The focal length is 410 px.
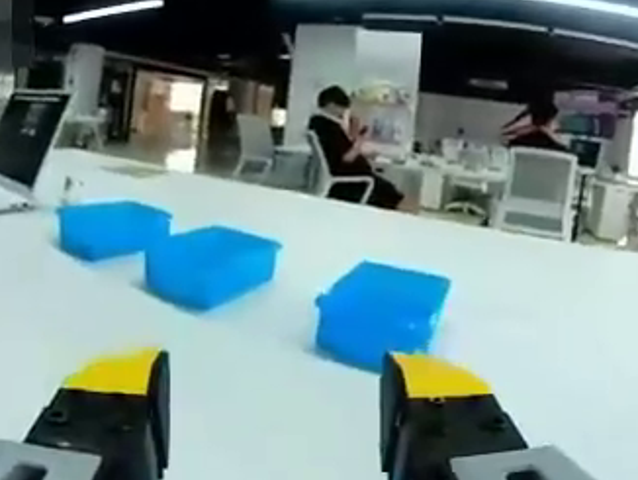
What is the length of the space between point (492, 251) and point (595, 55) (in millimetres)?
4940

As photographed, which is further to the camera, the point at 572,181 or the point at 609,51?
the point at 609,51

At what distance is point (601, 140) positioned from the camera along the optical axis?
255.7 centimetres

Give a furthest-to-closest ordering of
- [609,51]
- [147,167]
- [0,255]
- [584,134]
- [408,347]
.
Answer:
[609,51] → [584,134] → [147,167] → [0,255] → [408,347]

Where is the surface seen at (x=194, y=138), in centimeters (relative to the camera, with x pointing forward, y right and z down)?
(470.6, -148.8, -120.2)

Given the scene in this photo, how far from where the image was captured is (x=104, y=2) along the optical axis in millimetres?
3923

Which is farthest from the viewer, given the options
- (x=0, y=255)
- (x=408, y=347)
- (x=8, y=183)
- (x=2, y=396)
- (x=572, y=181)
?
(x=572, y=181)

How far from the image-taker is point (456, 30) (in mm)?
4532

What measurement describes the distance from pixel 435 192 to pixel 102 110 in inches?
166.04

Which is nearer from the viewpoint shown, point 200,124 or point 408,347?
point 408,347

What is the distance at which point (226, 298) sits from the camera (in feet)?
1.603

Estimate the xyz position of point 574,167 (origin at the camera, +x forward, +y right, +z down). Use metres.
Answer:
(2.112, 1.533, -0.351)

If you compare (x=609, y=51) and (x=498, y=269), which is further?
(x=609, y=51)

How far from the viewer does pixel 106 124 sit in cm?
449.8

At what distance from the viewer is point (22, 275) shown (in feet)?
1.397

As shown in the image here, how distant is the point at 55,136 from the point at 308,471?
75.5 cm

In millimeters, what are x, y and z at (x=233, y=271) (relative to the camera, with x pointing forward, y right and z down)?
(490, -101, 39)

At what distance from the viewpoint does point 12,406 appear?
22.9 cm

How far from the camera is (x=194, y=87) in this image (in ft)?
15.026

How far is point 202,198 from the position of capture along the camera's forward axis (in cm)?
104.3

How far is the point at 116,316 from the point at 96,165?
112.2cm

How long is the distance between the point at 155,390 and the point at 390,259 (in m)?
0.678

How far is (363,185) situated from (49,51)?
4422mm
